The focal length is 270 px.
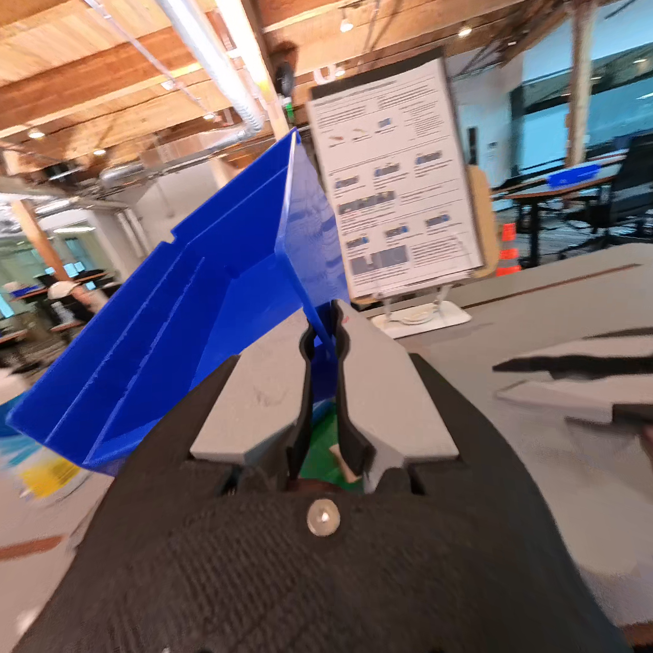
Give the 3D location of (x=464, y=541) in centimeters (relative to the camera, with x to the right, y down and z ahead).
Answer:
(2.4, 3.7, 4.7)

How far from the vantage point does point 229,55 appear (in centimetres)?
321.1

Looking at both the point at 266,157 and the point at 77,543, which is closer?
the point at 266,157

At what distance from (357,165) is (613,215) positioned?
3001 mm

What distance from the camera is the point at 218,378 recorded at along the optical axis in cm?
8.5

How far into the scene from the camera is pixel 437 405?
77 millimetres

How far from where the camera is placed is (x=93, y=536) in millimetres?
50

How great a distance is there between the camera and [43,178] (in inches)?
193.07

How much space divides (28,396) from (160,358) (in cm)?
9.0

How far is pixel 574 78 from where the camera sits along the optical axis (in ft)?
14.330

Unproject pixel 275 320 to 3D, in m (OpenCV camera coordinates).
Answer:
(-0.048, -0.006, 0.255)

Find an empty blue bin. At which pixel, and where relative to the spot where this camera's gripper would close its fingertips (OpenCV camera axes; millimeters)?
(177, 335), offset (-152, 24, 126)

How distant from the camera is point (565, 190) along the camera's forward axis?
2295 mm

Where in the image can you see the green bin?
[318, 445]

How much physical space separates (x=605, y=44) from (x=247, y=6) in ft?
21.313

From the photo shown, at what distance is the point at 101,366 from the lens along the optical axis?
212 mm

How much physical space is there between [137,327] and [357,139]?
577 mm

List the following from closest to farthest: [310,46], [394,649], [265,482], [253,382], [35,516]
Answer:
[394,649] → [265,482] → [253,382] → [35,516] → [310,46]

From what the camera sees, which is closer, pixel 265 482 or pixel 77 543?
pixel 265 482
